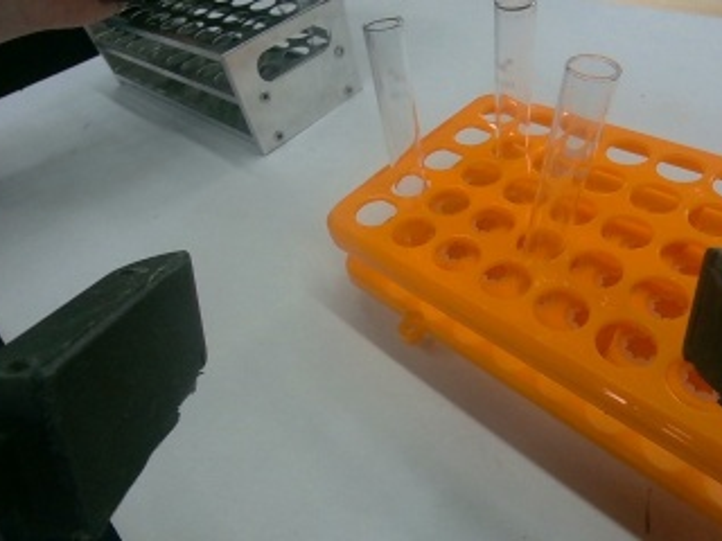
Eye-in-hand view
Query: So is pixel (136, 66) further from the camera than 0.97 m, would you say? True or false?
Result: false
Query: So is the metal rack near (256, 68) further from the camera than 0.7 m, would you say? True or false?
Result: false
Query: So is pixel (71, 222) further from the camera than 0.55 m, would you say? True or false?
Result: false
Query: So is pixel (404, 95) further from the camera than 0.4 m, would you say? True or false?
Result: false
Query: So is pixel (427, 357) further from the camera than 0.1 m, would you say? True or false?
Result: true
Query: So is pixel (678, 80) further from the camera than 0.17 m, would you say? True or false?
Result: true
